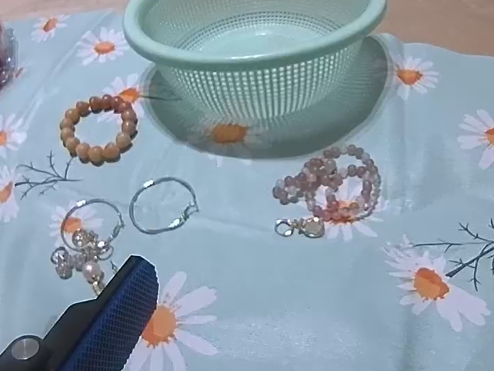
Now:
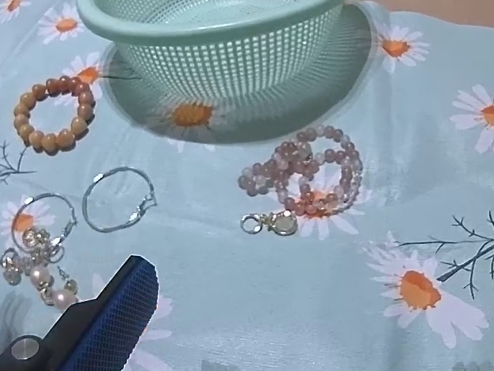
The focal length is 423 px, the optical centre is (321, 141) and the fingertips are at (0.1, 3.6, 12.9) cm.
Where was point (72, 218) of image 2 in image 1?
[120, 221]
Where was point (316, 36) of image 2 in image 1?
[340, 66]
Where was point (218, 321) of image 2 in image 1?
[255, 308]
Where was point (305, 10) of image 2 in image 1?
[331, 44]
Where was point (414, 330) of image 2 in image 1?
[426, 317]
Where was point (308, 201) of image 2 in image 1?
[334, 209]
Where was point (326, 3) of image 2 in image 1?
[349, 38]
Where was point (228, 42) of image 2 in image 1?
[261, 70]
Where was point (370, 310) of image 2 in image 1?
[388, 300]
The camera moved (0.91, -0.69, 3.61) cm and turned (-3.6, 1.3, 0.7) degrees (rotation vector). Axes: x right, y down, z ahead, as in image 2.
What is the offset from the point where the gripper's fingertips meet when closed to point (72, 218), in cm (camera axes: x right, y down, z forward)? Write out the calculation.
Match in image 1: (120, 221)
Lens distortion: too large to triangulate
Depth by eye ≈ 20.9 cm
Right of the camera ≈ -14.2 cm
Down from the camera ≈ 4.4 cm
Offset = (right, down, depth) − fingertips = (-14.2, 4.4, 20.9) − (0.1, 3.6, 12.9) = (-14.3, 0.8, 8.0) cm
Between the fingers? no
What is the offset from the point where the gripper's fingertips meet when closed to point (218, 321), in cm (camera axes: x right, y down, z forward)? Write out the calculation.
Match in image 1: (255, 308)
Lens distortion: too large to triangulate
Depth by eye ≈ 17.3 cm
Right of the camera ≈ -4.6 cm
Down from the camera ≈ 8.0 cm
Offset = (right, down, depth) − fingertips = (-4.6, 8.0, 17.3) − (0.1, 3.6, 12.9) = (-4.7, 4.4, 4.4) cm
Between the fingers? no
